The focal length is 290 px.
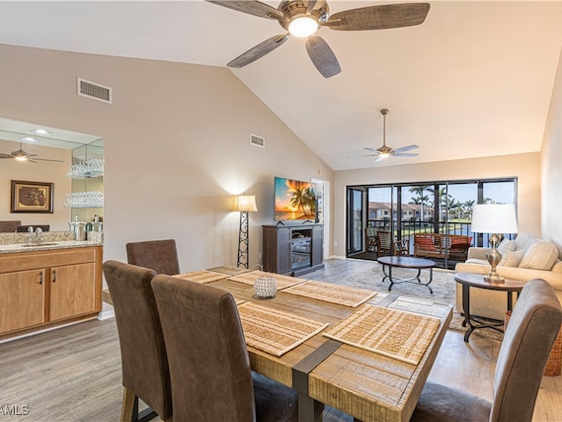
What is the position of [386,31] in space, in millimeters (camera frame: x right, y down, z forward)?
(1261, -2150, 3514)

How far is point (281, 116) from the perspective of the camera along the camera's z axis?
241 inches

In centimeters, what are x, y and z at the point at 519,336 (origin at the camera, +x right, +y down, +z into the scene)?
(75, 40, 93)

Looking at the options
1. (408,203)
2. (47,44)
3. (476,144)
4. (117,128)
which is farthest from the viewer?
(408,203)

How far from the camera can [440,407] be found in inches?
48.1

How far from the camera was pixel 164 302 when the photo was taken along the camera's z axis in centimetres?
117

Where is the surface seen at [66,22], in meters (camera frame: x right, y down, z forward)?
(-1.97, -1.73, 2.65)

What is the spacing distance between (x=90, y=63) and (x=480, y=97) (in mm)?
5346

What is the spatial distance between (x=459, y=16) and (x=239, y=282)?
3.59 meters

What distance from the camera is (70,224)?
11.9ft

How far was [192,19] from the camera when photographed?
3.07 meters

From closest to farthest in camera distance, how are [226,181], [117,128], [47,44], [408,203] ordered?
[47,44], [117,128], [226,181], [408,203]

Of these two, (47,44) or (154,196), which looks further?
(154,196)

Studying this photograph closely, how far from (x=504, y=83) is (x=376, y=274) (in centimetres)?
376

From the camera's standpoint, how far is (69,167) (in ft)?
12.0

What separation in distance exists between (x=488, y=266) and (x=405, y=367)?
3116mm

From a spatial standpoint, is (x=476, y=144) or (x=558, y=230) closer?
(x=558, y=230)

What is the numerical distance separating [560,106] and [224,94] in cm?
458

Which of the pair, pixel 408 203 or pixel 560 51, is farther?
pixel 408 203

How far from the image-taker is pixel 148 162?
12.6ft

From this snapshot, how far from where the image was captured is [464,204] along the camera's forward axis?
21.8 ft

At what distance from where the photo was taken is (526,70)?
12.8ft

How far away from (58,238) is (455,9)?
5.17 m
